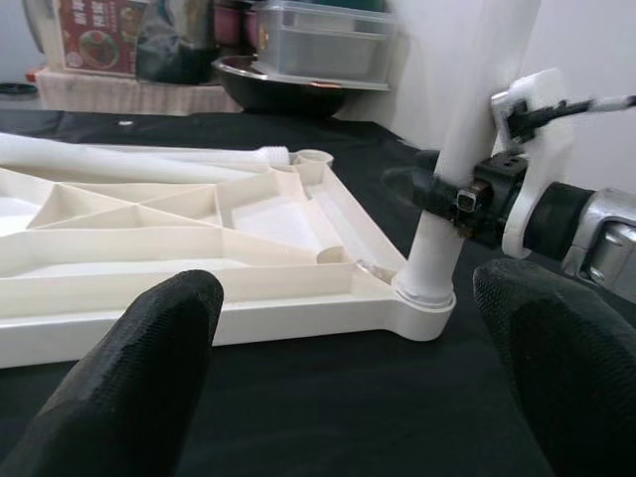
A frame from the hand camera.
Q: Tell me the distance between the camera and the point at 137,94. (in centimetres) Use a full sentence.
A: The point at 137,94 lies at roughly 95.2 centimeters from the camera.
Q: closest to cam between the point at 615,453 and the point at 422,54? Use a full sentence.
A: Comparing the point at 615,453 and the point at 422,54, the smaller distance from the camera belongs to the point at 615,453.
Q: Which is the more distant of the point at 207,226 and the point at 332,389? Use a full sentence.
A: Given the point at 207,226 and the point at 332,389, the farther one from the lens is the point at 207,226.
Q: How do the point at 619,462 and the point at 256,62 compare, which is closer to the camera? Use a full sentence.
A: Comparing the point at 619,462 with the point at 256,62, the nearer to the camera is the point at 619,462.
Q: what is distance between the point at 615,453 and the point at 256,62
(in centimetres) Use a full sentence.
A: A string stretched from the point at 615,453 to the point at 256,62 would measure 94.5 centimeters.
